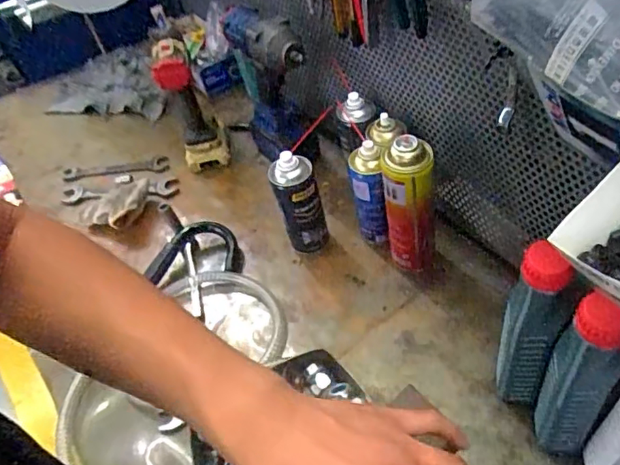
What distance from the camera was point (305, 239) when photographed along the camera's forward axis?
819 millimetres

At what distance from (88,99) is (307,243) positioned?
68.7 centimetres

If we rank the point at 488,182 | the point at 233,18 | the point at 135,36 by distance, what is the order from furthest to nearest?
the point at 135,36 → the point at 233,18 → the point at 488,182

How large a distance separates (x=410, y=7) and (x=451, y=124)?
16.9cm

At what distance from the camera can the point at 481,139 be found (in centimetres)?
67.3

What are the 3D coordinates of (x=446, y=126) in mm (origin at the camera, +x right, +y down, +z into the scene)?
(199, -154, 730)

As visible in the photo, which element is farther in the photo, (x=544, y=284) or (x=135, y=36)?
(x=135, y=36)

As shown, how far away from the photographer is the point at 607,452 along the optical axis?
1.559ft

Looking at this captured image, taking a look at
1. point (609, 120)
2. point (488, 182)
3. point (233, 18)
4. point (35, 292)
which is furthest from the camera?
point (233, 18)

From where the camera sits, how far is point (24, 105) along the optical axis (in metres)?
1.238

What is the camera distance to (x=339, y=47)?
81.9 cm

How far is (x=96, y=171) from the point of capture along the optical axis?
1059mm

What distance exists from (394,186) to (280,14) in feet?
1.282

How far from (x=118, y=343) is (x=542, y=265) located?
1.139 ft

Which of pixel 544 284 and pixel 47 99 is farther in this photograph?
pixel 47 99

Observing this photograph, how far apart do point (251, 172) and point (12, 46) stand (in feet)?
2.431

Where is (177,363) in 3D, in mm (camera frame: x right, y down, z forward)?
(-83, 84, 365)

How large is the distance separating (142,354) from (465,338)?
47.1 cm

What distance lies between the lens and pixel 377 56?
30.76 inches

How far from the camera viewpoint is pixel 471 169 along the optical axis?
730 mm

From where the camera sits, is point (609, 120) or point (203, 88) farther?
point (203, 88)

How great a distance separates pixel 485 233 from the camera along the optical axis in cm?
78.4

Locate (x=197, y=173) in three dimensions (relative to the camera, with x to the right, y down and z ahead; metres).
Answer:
(-0.204, -0.113, 1.032)
